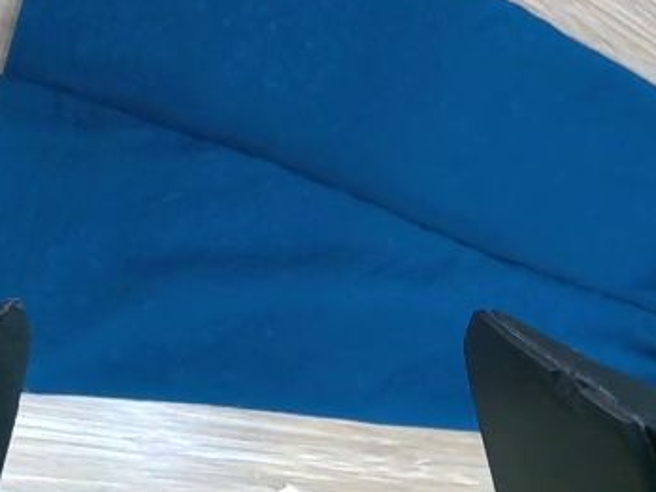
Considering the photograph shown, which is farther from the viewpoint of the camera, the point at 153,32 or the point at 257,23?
the point at 257,23

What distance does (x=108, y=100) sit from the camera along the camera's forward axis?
0.257 metres

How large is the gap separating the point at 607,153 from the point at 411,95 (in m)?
0.133

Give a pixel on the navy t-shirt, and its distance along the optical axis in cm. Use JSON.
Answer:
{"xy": [325, 147], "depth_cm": 30.9}

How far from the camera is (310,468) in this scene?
1.138ft

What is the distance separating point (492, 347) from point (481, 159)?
0.757 feet

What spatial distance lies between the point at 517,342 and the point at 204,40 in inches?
7.40

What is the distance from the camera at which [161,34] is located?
0.261 metres

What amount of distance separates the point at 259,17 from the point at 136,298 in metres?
0.117

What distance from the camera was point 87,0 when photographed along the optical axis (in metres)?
0.244

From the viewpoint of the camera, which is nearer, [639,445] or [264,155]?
[639,445]

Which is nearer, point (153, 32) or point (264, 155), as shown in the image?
point (153, 32)

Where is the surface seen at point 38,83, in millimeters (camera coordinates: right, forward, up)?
(-98, 242, 55)

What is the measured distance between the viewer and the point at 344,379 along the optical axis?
0.341 meters

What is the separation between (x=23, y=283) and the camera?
0.254 meters

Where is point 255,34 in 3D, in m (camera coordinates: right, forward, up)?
(-0.028, 0.280, 0.081)

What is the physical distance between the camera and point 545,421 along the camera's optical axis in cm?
11.2

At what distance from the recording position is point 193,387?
30.1cm
